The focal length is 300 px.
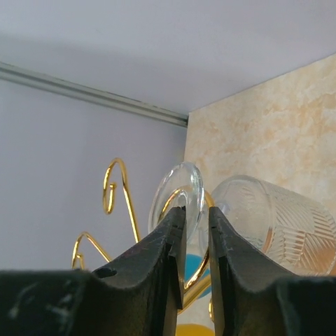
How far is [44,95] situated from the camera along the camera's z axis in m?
0.77

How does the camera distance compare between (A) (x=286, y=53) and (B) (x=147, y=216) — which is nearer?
(A) (x=286, y=53)

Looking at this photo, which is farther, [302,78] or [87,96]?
[87,96]

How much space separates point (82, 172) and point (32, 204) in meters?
0.14

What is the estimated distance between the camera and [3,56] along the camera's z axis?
682mm

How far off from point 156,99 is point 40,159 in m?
0.32

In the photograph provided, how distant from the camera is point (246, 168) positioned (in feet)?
2.02

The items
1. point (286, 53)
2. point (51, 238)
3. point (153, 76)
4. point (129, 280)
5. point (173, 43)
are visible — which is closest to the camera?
point (129, 280)

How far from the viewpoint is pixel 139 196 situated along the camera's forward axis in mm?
865

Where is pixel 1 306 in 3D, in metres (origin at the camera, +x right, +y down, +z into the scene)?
(-0.017, 0.015, 0.034)

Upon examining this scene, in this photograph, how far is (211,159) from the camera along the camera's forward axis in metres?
0.74

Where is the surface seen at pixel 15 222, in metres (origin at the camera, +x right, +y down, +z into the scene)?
(-0.342, 0.125, 0.727)

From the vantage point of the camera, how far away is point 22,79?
729 millimetres

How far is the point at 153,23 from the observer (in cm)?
48.4

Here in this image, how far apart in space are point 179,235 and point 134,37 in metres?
0.49

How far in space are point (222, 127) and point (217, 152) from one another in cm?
6.0

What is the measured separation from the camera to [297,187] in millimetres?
490

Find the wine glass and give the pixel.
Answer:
(278, 227)
